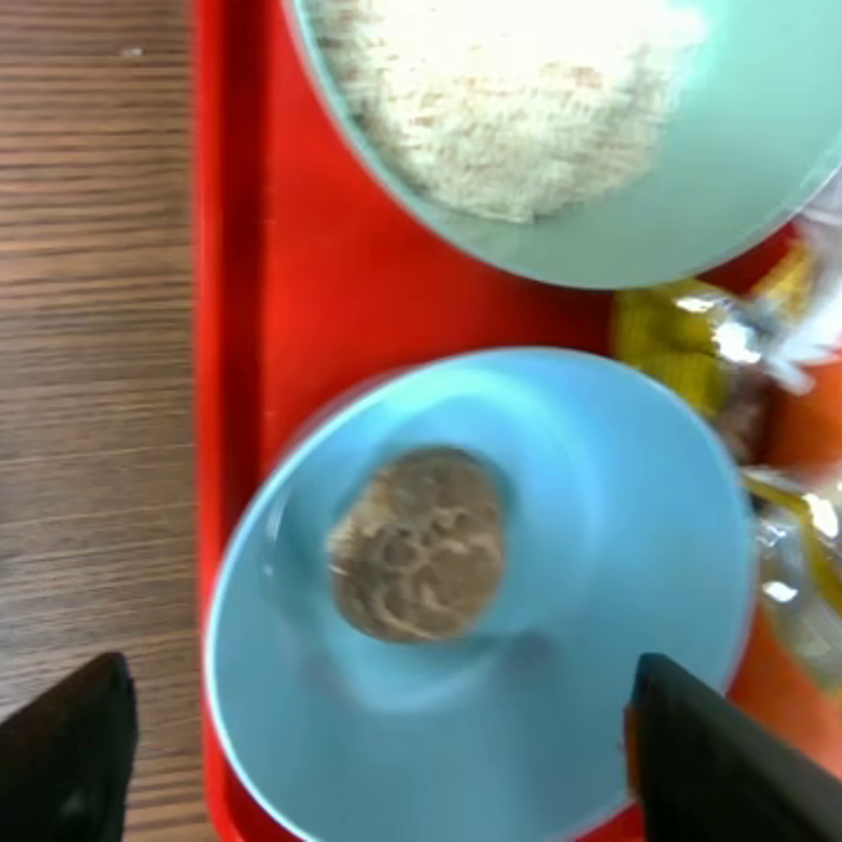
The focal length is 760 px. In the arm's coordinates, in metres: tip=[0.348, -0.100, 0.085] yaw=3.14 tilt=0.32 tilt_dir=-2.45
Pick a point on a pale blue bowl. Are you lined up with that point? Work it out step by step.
Pale blue bowl: at (443, 740)
Going straight down, the gripper lands at: (293, 481)
Offset right in the image ≈ 0.035 m
Offset up in the image ≈ -0.069 m
Image right, in the arm's axes = (cos(yaw), sin(yaw)) = (cos(3.14), sin(3.14)) = (-1.000, 0.002)
Image up, in the arm's axes = (-sin(yaw), cos(yaw)) = (-0.002, -1.000)
Move = offset right · image right + offset up · image up = 0.035 · (-1.000, 0.002) + (-0.069) · (-0.002, -1.000) = (-0.035, 0.069) m
Target = tip + move = (0.348, -0.100) + (-0.035, 0.069) = (0.313, -0.031) m
Distance to move = √((-0.035)² + 0.069²) = 0.077 m
Lined up (within 0.02 m)? 0.077 ≥ 0.02, so no
